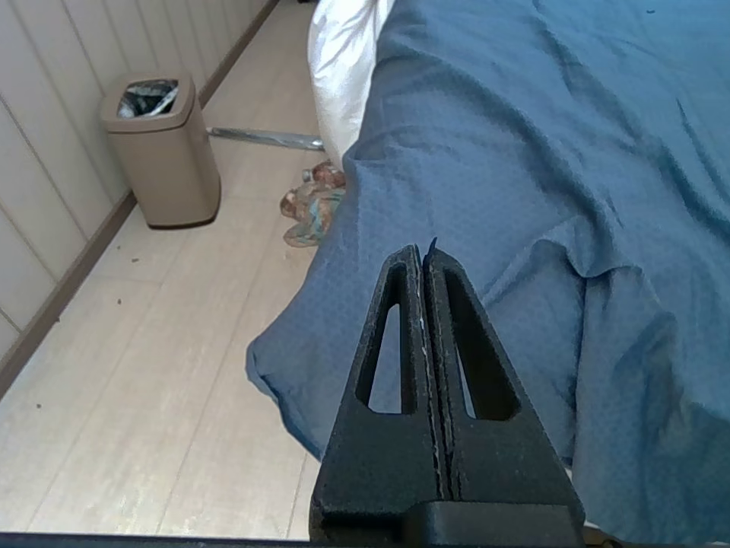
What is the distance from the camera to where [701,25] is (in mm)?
502

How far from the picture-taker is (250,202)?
131.9cm

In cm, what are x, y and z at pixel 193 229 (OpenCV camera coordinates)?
(-43.4, -11.4, 126.2)

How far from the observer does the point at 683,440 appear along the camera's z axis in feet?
0.926

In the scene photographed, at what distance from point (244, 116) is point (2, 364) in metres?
0.976

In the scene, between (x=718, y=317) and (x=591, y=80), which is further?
(x=591, y=80)

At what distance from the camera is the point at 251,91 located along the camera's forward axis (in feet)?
5.471

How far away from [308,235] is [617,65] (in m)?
0.857

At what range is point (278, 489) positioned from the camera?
2.764ft

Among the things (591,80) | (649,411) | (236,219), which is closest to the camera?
(649,411)

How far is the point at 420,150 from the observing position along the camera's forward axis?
35.5 centimetres

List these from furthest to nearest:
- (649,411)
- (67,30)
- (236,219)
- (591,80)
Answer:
(236,219) > (67,30) > (591,80) > (649,411)

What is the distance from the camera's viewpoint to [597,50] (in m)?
0.472

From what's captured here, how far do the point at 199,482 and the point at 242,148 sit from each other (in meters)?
0.967

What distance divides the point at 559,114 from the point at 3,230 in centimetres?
93.6

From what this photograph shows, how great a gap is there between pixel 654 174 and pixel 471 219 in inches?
6.36

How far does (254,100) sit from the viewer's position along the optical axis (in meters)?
1.631

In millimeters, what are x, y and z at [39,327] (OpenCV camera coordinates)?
(-668, 110, 1020)

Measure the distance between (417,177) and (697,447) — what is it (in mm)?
241

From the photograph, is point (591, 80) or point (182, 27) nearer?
point (591, 80)

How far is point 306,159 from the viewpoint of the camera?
4.702 feet

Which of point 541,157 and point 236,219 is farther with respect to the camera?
point 236,219

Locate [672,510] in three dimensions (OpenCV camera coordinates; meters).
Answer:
(0.189, 0.145, 0.292)
